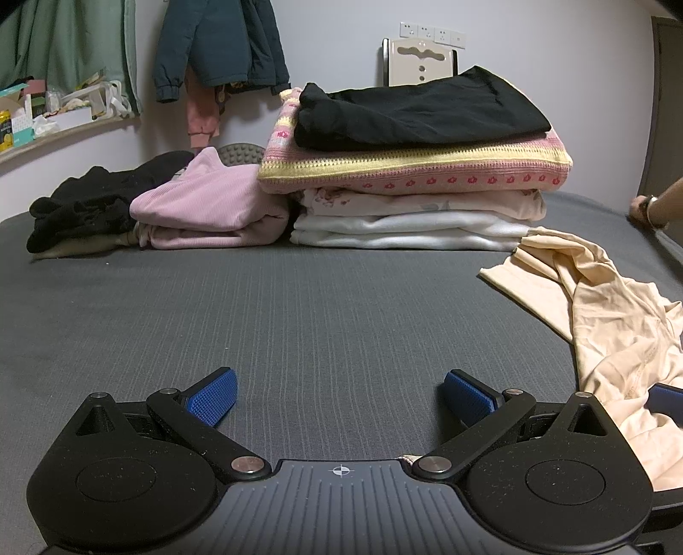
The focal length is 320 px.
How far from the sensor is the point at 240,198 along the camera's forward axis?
0.755ft

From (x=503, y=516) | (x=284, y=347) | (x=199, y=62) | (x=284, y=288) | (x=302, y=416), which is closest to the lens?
(x=503, y=516)

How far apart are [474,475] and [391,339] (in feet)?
0.364

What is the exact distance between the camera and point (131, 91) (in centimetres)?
77.9

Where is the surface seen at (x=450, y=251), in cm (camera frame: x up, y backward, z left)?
(3.6, -25.5, -9.9)

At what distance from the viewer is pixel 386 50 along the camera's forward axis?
41.41 inches

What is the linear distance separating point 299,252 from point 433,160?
0.125 metres

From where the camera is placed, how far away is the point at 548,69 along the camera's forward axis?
3.495ft

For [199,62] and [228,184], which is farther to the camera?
[199,62]

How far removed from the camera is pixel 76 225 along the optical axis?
22.5cm

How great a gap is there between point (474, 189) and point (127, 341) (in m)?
0.267

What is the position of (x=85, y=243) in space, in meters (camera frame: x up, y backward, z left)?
(0.049, -0.232, 0.246)

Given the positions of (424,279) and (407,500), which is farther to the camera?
(424,279)

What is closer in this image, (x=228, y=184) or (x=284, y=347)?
(x=284, y=347)

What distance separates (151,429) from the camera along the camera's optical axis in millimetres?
80

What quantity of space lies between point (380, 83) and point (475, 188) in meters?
1.312

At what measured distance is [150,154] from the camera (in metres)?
1.057

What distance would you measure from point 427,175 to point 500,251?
0.334 feet

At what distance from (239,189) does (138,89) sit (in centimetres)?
115.1

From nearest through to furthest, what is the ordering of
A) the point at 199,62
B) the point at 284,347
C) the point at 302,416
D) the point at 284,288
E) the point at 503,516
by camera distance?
1. the point at 503,516
2. the point at 302,416
3. the point at 284,347
4. the point at 284,288
5. the point at 199,62

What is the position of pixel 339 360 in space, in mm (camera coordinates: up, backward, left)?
(-33, -152, -2)

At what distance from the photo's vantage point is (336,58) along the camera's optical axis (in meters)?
1.121

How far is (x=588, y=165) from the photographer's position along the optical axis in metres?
1.344
